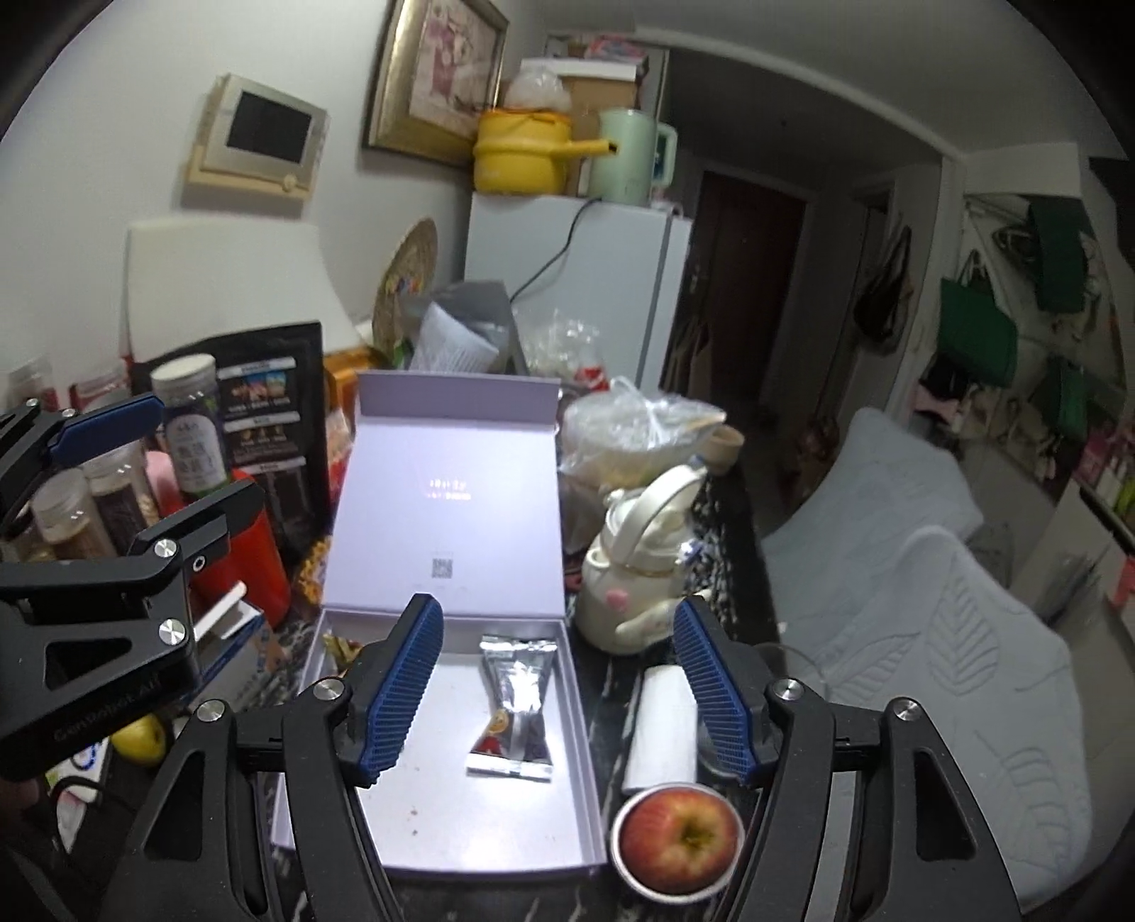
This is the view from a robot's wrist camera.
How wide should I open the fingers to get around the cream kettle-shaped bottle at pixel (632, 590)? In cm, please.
8.7 cm
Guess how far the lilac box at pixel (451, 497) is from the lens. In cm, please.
42.6 cm
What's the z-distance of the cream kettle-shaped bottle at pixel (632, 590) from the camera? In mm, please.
363 mm
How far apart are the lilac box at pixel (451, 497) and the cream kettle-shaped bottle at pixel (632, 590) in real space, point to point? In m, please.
0.196 m
